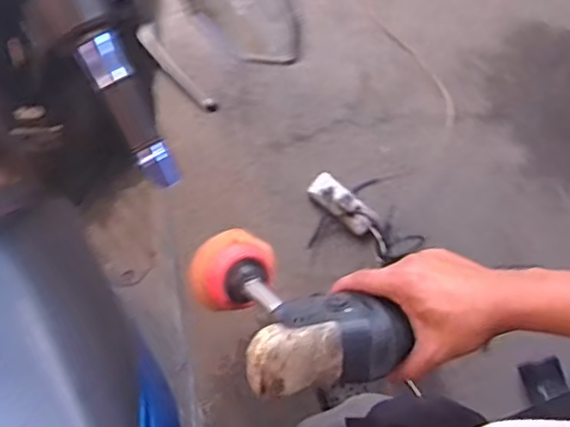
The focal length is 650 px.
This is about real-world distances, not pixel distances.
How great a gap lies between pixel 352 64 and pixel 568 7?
1.660 feet

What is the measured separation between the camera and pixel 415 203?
149.4 cm

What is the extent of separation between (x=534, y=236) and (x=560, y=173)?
16.5 centimetres

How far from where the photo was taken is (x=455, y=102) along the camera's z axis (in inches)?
63.00

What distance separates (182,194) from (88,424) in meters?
0.802

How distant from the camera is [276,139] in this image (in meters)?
1.563

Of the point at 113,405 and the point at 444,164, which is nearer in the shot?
the point at 113,405

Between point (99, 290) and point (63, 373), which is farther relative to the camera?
point (99, 290)

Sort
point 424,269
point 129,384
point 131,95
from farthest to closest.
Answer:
point 129,384 > point 131,95 > point 424,269

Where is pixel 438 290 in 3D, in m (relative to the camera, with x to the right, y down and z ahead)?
(0.119, 0.061, 0.521)

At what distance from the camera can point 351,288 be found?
56.6 cm

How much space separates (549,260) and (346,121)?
1.772ft

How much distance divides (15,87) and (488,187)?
1.050 meters

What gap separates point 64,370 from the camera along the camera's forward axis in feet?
2.025

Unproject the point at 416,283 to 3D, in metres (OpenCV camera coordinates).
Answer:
(0.104, 0.056, 0.529)

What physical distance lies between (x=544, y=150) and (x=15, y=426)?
1366 mm

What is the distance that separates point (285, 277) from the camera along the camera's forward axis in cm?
140.2

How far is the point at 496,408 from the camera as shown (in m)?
1.345

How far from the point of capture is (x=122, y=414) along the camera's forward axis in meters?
0.623

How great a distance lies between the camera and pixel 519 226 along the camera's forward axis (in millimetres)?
1503

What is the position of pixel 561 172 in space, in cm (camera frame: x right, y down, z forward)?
(61.5, -8.9, 154.5)

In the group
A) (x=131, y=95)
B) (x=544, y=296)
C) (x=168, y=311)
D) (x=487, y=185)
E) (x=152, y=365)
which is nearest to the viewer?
(x=544, y=296)

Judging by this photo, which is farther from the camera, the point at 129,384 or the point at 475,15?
the point at 475,15
